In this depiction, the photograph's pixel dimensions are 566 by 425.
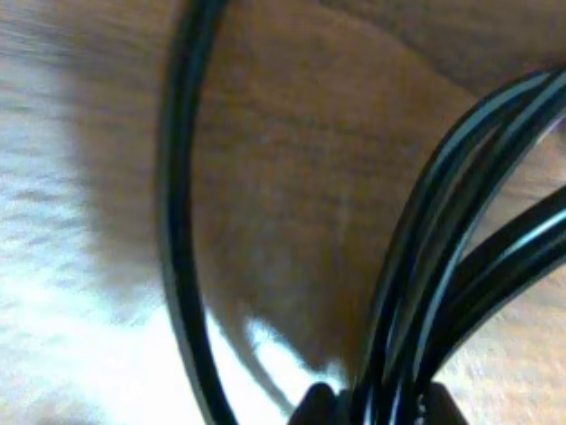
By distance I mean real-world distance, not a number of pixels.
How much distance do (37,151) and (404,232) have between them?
0.052 metres

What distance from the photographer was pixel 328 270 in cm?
9.2

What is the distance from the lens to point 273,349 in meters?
0.098

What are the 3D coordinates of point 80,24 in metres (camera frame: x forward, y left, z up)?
(0.078, 0.025, 0.023)

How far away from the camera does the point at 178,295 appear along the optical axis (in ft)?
0.307

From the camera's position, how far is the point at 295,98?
0.268 feet

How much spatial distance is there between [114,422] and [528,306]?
7.2cm

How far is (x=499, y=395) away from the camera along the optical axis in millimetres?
104

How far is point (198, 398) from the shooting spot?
0.101 meters

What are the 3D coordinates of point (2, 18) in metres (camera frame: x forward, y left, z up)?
(0.077, 0.034, 0.024)

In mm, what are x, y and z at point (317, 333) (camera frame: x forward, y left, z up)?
(97, -6, -20)

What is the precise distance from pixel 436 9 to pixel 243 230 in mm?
42

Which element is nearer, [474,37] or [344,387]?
[474,37]

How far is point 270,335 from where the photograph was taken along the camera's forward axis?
97 millimetres

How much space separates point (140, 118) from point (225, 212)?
0.057ft

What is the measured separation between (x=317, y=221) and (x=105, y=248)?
0.101ft

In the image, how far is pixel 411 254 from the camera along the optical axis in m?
0.087

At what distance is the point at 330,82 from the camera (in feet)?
0.265

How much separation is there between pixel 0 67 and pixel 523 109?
0.069 meters
